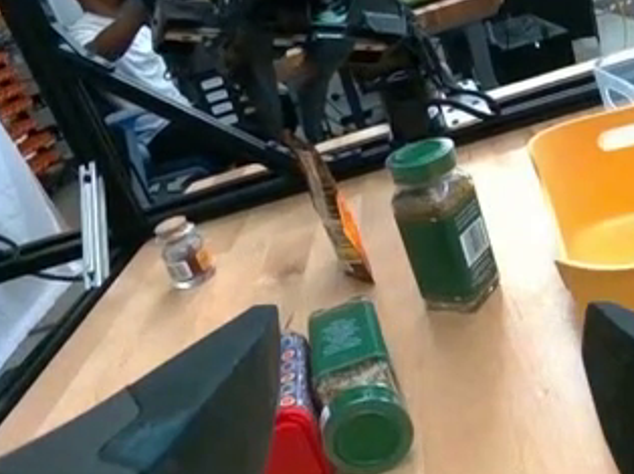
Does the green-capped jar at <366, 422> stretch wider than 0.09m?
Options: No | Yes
No
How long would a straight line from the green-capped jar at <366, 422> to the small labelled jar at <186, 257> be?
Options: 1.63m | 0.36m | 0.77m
0.36m
